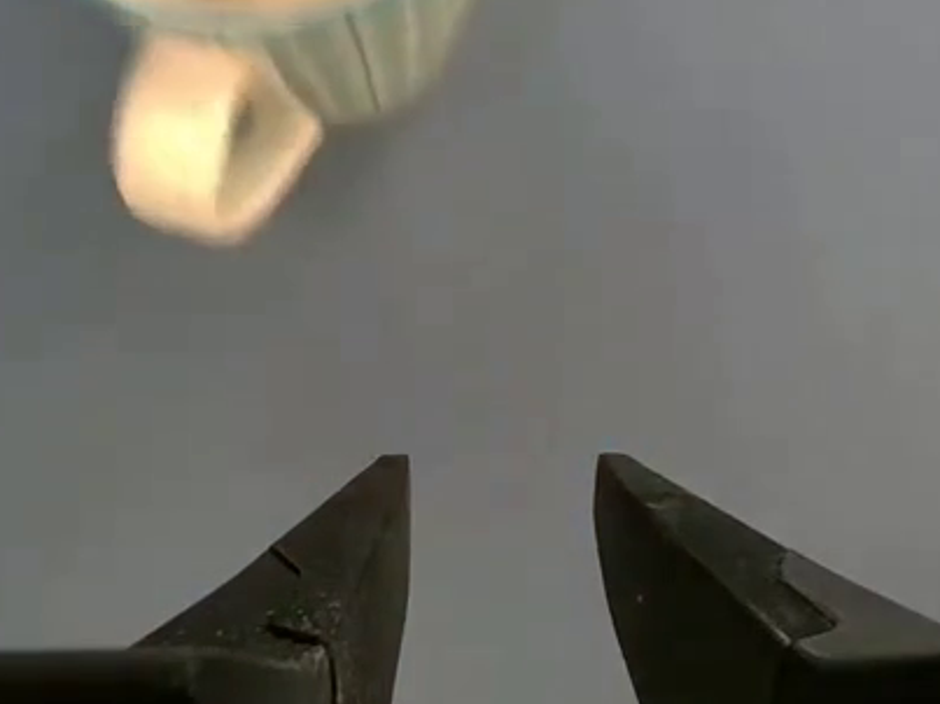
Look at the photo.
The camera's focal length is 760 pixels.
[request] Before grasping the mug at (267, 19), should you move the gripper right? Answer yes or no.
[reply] No.
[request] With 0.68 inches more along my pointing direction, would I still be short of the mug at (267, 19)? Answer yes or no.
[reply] Yes.
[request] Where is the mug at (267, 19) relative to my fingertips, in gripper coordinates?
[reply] 1.5 inches to the left / 2.6 inches up / 1.2 inches forward.
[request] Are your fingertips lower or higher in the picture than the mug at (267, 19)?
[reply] Lower.
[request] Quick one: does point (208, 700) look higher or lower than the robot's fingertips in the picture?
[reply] Lower.
